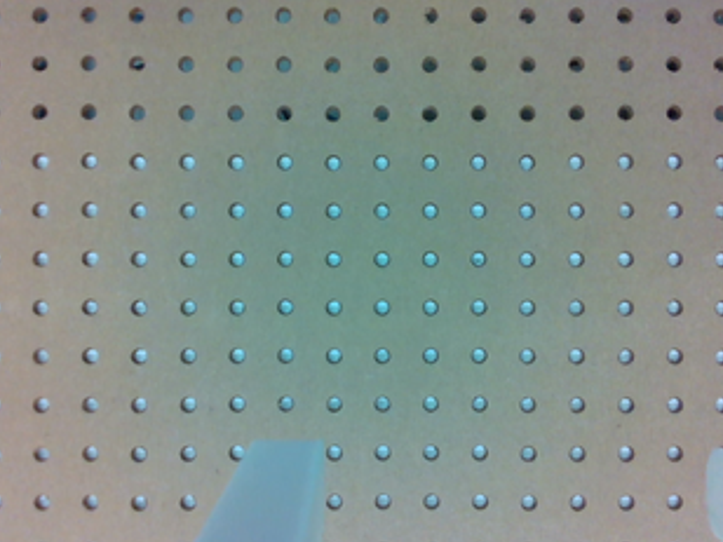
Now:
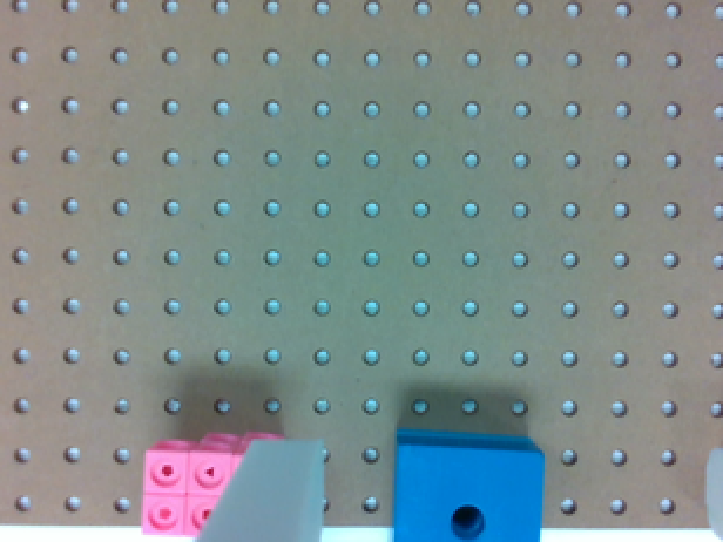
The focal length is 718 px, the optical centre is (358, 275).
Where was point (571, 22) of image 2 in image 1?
[573, 272]
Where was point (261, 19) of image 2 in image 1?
[276, 272]
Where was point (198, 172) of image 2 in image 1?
[214, 419]
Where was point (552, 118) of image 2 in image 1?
[557, 364]
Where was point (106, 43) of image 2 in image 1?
[127, 296]
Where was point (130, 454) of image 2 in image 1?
out of view
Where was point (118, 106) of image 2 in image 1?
[138, 356]
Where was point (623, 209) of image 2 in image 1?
[627, 453]
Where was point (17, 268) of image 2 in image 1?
[39, 515]
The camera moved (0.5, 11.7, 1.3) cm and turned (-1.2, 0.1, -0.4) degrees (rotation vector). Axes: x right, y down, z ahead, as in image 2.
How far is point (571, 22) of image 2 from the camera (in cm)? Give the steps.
Match in image 1: (573, 272)
Lens distortion: small
Corrected for the turn = (573, 272) rotated by (1.2, -0.1, 0.4) degrees = (572, 258)
Disparity in y = 258 − 22 = 236 px
Pixels from centre = 258 − 275 = -17 px
Depth = (focal length × move down − pixels from centre × move ahead) / disparity = (718 × 11.7 − (-17) × 1.3) / 236 = (8400.6 − (-22.1)) / 236 = 8422.7 / 236 = 35.7 cm
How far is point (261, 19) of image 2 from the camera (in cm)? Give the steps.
Match in image 1: (276, 272)
Lens distortion: small
Corrected for the turn = (276, 272) rotated by (1.2, -0.1, 0.4) degrees = (275, 256)
Disparity in y = 256 − 19 = 237 px
Pixels from centre = 256 − 275 = -19 px
Depth = (focal length × move down − pixels from centre × move ahead) / disparity = (718 × 11.7 − (-19) × 1.3) / 237 = (8400.6 − (-24.7)) / 237 = 8425.3 / 237 = 35.5 cm
